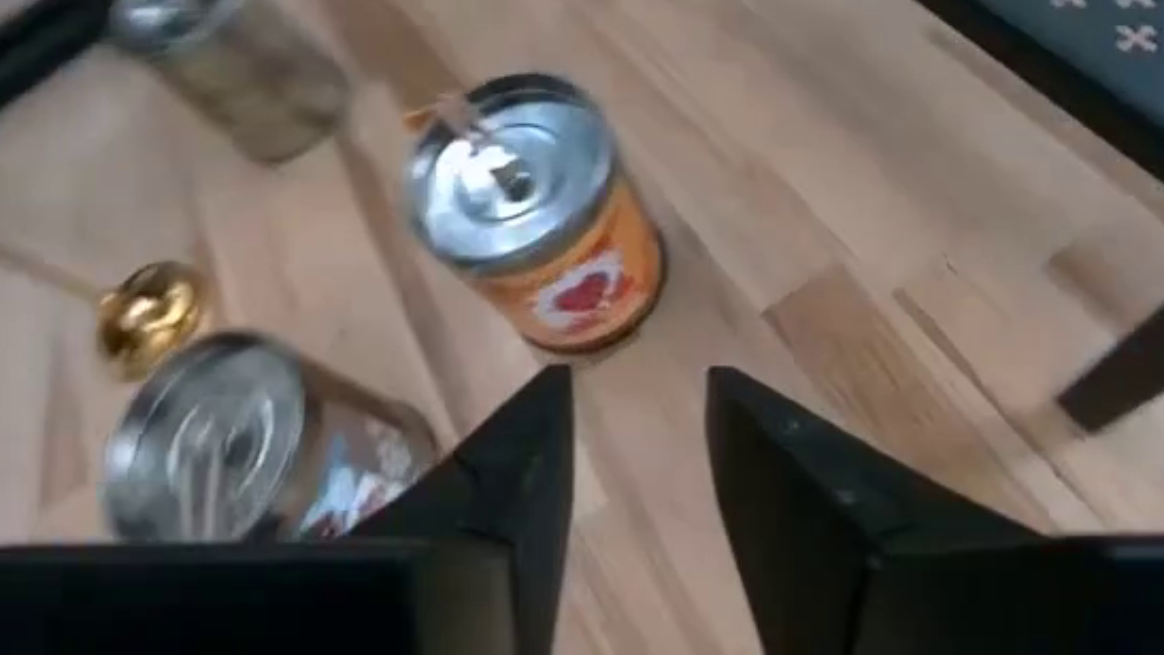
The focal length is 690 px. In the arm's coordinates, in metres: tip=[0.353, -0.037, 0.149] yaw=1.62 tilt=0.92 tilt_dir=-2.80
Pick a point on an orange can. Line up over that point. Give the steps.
Orange can: pixel (533, 217)
Spot straight below the gripper: (775, 540)
Offset right in the picture ≈ -0.053 m
Offset up in the picture ≈ 0.087 m
Picture right, in the arm's axes = (cos(yaw), sin(yaw)) = (cos(1.62), sin(1.62)) = (-0.049, 0.999)
Picture up, in the arm's axes = (-sin(yaw), cos(yaw)) = (-0.999, -0.049)
Move = offset right · picture right + offset up · picture up = -0.053 · (-0.049, 0.999) + 0.087 · (-0.999, -0.049) = (-0.084, -0.057) m
New position = tip + move = (0.353, -0.037) + (-0.084, -0.057) = (0.269, -0.094) m
Distance to move = √((-0.084)² + (-0.057)²) = 0.102 m
Lined up already (within 0.02 m)? 0.102 ≥ 0.02, so no
